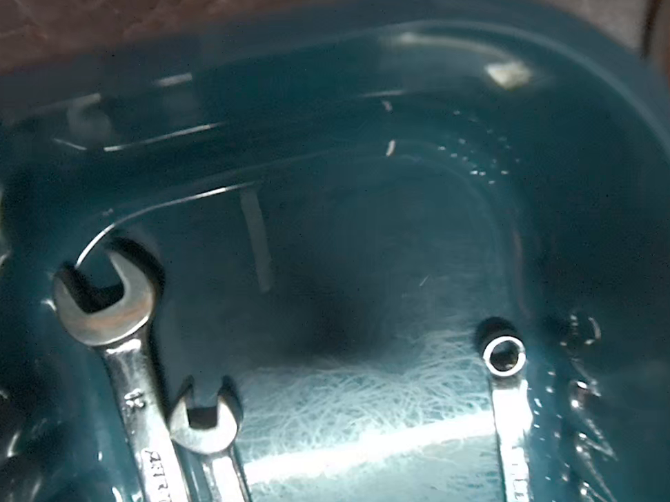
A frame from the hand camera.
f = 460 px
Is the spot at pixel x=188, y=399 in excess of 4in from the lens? Yep.
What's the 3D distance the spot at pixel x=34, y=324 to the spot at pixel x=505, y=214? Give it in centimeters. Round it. About 13cm, straight-line.
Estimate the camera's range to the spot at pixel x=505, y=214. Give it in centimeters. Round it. Roughly 13cm from the viewpoint.
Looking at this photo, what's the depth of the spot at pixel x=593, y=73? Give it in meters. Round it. 0.07m from the camera.
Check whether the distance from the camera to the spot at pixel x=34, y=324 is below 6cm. Nope.
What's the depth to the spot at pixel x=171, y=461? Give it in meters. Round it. Approximately 0.14m.
